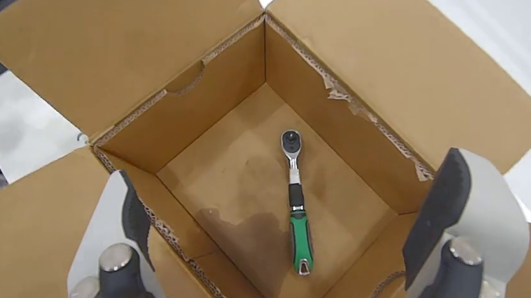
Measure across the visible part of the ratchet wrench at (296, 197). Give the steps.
Actual size ≈ 19.3 cm
Edges: (290, 130), (304, 275)
Size in pixels = √((304 - 290)² + (275 - 130)²) = 146 px
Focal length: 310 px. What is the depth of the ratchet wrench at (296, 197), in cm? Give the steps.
Distance from the camera = focal length × actual size / size in pixels = 310 × 19.3 / 146 = 41.0 cm
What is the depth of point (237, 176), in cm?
44.2
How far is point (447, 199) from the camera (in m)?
0.091
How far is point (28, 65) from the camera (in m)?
0.237
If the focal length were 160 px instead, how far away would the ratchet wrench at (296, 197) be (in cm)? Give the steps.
Distance from the camera = focal length × actual size / size in pixels = 160 × 19.3 / 146 = 21.2 cm
